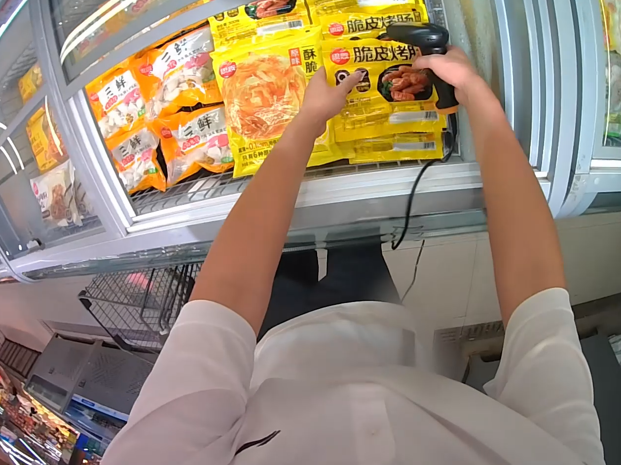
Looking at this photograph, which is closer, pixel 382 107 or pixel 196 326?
pixel 196 326

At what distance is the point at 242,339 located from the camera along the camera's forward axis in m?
0.232

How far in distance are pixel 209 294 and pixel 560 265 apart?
34.8 cm

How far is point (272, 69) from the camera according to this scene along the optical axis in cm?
52.9

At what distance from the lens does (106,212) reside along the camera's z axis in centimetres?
45.3

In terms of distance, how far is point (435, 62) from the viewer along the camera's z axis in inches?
13.50

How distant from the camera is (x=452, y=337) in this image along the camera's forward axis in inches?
71.80

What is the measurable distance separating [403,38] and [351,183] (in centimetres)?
25.8

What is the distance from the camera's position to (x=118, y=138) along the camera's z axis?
2.622 feet

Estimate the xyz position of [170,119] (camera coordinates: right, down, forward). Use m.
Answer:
(-0.388, -0.319, 0.735)

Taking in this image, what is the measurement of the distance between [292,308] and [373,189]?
302 mm

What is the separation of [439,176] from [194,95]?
2.195ft

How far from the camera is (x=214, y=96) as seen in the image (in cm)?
72.1

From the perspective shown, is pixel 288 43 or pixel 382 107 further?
pixel 288 43

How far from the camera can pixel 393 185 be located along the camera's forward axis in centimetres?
37.9

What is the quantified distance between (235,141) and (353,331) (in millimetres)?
437

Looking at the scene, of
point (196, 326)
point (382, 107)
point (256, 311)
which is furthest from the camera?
point (382, 107)

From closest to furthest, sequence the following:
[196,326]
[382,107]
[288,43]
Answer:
[196,326], [382,107], [288,43]

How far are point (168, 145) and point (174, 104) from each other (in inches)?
4.64

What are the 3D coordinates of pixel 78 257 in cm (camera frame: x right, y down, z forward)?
(-63.1, 5.8, 64.2)

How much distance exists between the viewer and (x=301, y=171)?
36.2cm

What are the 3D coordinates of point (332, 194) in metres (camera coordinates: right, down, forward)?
(0.029, -0.050, 0.398)
